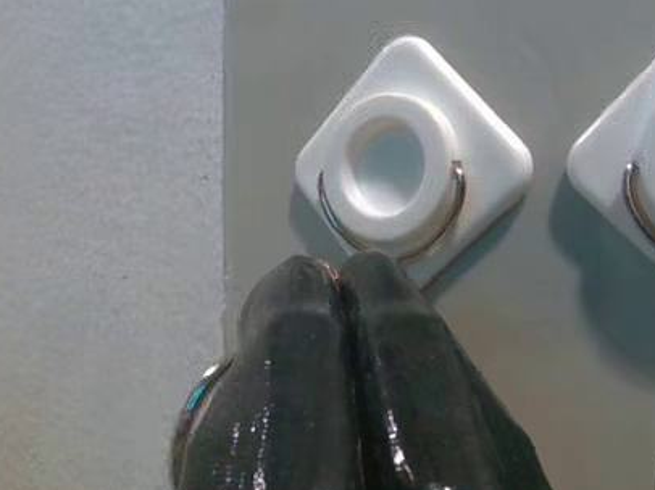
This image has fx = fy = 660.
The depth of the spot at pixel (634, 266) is 0.11 m.
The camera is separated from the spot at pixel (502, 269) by 0.12 m.
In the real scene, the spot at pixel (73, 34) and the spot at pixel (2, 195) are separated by 0.07 m, point to point.
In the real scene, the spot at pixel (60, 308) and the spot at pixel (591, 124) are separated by 0.17 m, point to point.
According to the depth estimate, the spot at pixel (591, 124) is 0.11 m from the camera.
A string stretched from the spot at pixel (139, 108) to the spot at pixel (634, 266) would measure 0.13 m.
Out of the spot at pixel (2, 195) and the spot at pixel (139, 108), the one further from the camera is the spot at pixel (2, 195).
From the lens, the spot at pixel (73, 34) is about 0.20 m away.
